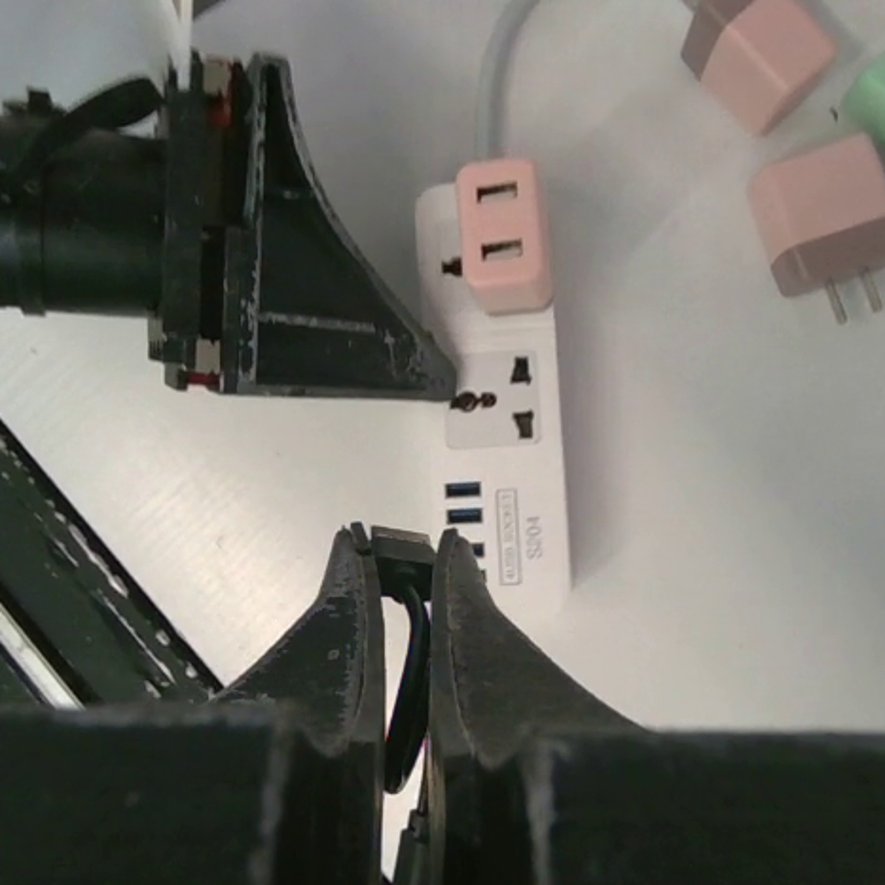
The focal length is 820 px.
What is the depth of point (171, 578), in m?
0.341
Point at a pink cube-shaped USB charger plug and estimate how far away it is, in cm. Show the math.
Location: (499, 184)
Opposite edges: (498, 159), (509, 312)
Apparent span = √((509 − 498)² + (312 − 159)²) = 153 px
Actual span ≈ 4.9 cm
Depth = focal length × actual span / apparent span = 820 × 4.9 / 153 = 26.3 cm
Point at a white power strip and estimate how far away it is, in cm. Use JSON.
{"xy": [499, 497], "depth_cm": 29.5}
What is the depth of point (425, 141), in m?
0.331
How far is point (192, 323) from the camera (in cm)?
23.2
